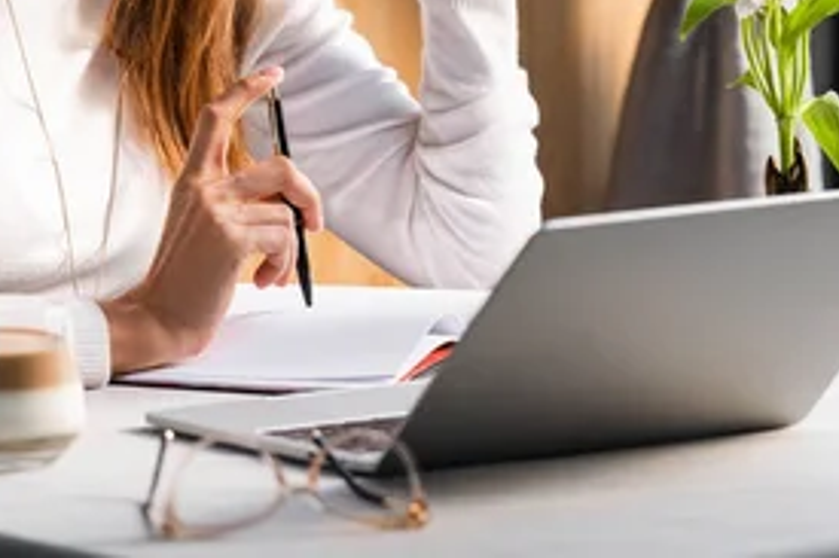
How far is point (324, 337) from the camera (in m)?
3.008
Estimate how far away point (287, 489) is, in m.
2.564
